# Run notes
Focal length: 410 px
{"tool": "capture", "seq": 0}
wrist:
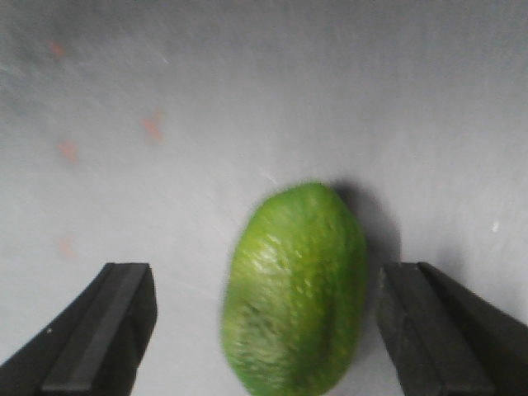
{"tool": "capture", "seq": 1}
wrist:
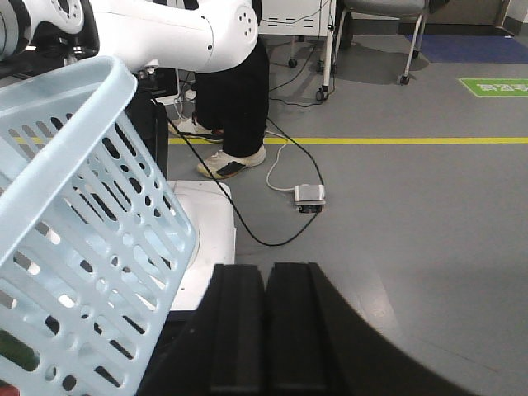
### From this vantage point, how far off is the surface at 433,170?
185.9 cm

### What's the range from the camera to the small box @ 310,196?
159.3 cm

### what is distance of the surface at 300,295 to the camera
10.1 cm

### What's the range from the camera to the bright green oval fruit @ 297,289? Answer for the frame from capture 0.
13.4 cm

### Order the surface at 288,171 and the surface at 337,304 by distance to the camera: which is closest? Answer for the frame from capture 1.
the surface at 337,304

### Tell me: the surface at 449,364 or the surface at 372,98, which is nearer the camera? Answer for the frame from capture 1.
the surface at 449,364

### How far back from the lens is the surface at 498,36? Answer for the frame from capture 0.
15.5 cm

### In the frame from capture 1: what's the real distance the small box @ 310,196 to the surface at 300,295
150.1 cm

